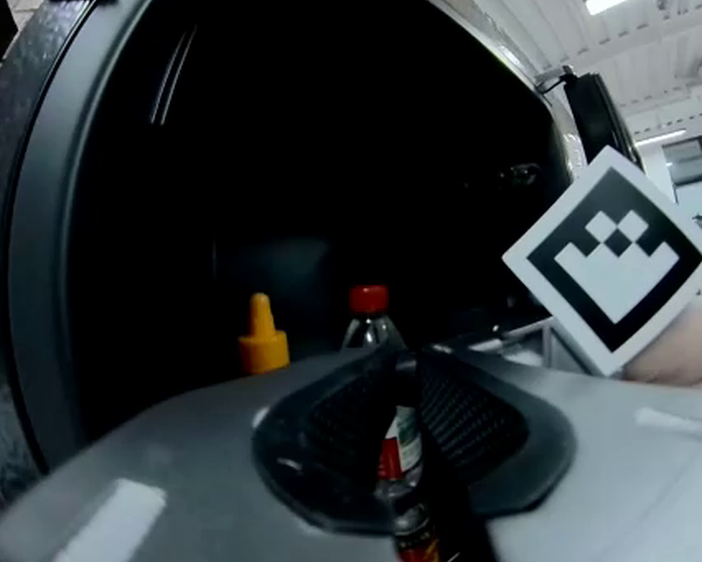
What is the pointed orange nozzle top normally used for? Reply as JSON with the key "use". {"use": "dispensing the contents of a squeeze bottle"}
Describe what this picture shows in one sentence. A close-up view past a grey surface with a black fitting shows an orange nozzle top and a red-capped clear bottle against a dark background, with a black-and-white square marker on the right.
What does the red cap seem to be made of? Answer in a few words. Hard plastic
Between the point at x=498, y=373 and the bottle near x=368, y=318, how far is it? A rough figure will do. 13 centimeters
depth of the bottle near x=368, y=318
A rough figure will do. 20 centimeters
